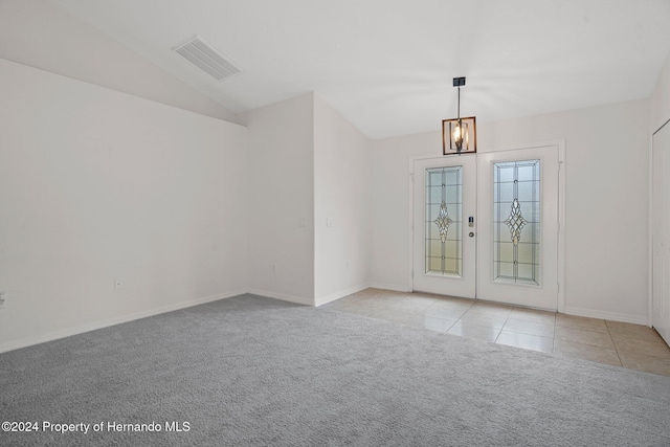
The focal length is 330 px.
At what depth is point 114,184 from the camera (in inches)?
151

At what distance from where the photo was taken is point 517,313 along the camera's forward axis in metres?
4.20

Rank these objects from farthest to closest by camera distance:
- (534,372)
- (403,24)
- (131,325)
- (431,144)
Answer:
(431,144) > (131,325) > (403,24) > (534,372)

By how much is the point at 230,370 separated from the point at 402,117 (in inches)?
157

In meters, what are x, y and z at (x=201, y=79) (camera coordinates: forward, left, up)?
(4.63, 1.87, 2.03)

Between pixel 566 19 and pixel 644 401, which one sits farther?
pixel 566 19

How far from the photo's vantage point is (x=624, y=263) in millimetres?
3846

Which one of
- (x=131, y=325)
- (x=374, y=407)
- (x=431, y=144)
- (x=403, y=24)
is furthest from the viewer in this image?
(x=431, y=144)

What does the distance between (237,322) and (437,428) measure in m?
2.59

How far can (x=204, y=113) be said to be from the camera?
505 cm

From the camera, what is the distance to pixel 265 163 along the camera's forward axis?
5.12 metres

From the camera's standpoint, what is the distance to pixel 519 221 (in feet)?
14.7

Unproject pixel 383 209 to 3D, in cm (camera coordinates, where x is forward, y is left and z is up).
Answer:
(568, -84, 23)

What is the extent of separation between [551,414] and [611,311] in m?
2.69

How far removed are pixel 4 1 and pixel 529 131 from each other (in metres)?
6.12

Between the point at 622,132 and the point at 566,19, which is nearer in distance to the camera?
the point at 566,19

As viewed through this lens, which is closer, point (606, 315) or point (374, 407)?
point (374, 407)

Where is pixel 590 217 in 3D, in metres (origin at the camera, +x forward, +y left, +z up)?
(4.02, -3.12, 0.08)

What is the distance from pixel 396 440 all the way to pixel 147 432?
1416 mm

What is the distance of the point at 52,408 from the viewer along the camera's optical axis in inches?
83.0

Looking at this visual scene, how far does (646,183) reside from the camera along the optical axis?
3715 millimetres

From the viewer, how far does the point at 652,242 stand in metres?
3.61

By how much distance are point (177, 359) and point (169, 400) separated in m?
0.69
